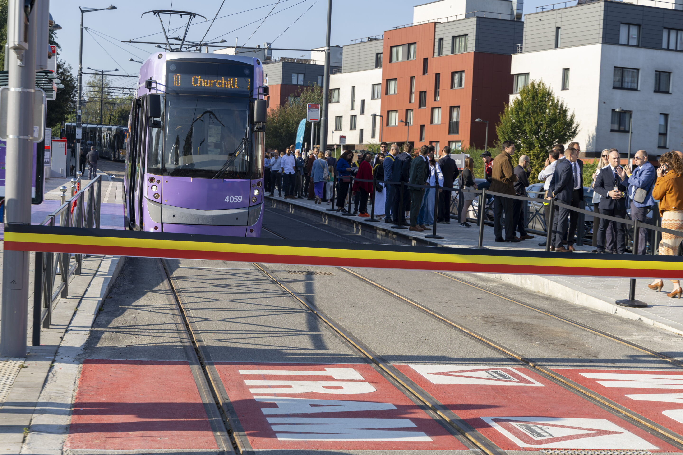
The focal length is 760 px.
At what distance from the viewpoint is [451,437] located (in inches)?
187

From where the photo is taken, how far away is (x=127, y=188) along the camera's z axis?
1562cm

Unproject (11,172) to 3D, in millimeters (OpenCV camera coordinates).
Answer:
(-2483, -414, 5738)

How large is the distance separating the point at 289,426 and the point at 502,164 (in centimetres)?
1075

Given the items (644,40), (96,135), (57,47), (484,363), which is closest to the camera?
(484,363)

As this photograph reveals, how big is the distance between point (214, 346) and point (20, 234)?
195cm

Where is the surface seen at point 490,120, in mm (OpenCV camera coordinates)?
(12561, -9012, 64562)

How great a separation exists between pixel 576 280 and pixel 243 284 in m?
4.88

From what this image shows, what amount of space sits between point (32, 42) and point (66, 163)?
114ft

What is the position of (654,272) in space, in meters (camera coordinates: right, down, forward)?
(2.55, 0.36, 6.22)

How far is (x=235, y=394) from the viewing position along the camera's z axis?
5.39m

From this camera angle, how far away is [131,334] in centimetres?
704

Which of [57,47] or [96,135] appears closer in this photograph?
[57,47]

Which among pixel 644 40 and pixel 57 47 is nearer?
pixel 57 47

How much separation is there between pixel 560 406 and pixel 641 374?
1410 millimetres

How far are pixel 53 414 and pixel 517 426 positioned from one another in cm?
293

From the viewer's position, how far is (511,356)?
6.90 m

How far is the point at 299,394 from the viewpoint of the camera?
17.9ft

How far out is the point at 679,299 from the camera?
32.7ft

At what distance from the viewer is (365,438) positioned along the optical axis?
4.61 metres

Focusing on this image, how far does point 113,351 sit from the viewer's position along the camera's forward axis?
6.37 m

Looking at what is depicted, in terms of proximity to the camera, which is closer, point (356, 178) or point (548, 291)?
point (548, 291)

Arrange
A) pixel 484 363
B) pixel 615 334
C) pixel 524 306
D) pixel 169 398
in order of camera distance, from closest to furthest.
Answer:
pixel 169 398 → pixel 484 363 → pixel 615 334 → pixel 524 306
